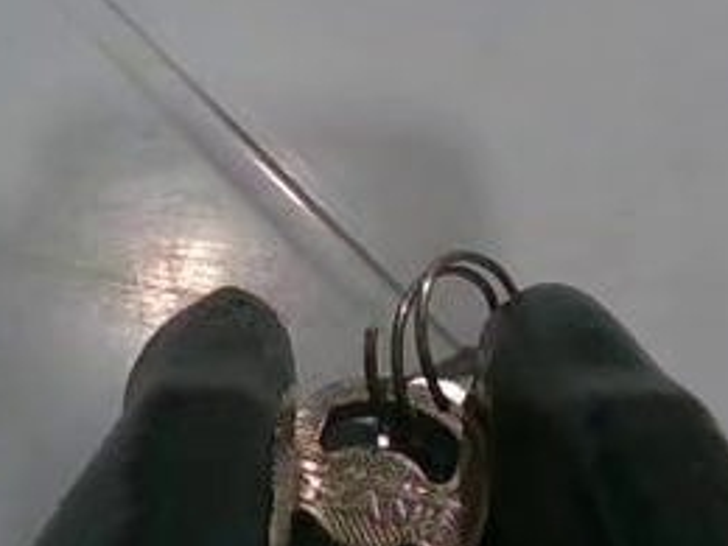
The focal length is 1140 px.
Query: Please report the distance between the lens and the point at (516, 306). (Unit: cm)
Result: Approximately 10.2 centimeters.
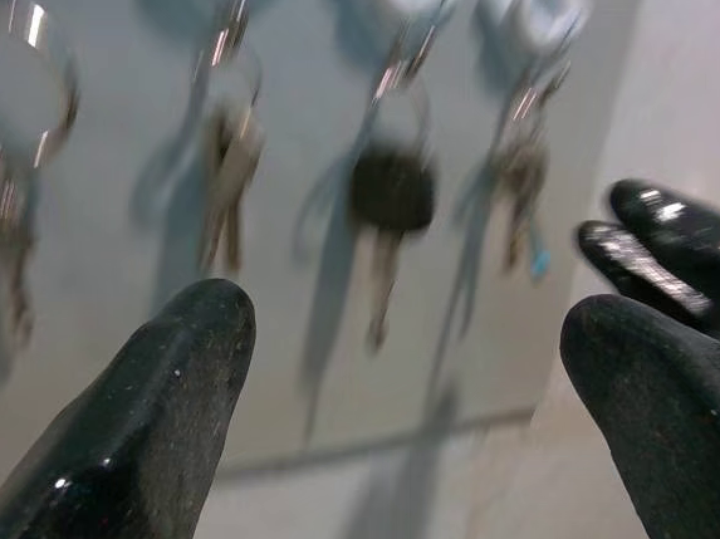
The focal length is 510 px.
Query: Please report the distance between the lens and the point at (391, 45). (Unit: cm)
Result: Approximately 17.3 centimeters.
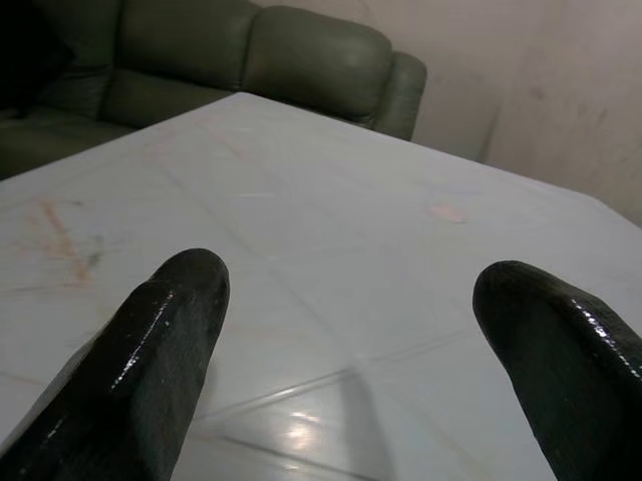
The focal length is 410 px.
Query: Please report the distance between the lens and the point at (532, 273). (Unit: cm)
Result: Approximately 8.7 centimeters.
